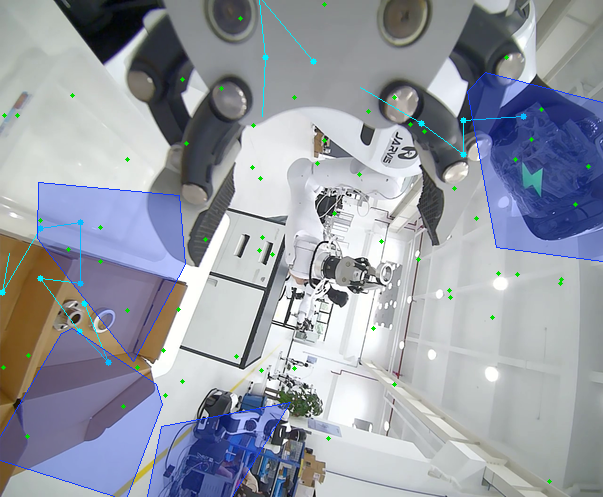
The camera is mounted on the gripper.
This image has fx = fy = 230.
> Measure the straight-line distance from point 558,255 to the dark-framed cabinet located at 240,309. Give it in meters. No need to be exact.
3.8
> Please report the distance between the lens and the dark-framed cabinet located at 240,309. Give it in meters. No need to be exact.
1.1
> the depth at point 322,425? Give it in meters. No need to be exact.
3.8
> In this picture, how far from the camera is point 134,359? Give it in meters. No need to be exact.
0.5
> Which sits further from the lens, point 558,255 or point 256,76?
point 558,255
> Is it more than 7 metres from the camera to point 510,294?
No.
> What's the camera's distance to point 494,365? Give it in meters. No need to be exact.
3.3
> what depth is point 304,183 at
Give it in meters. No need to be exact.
0.7
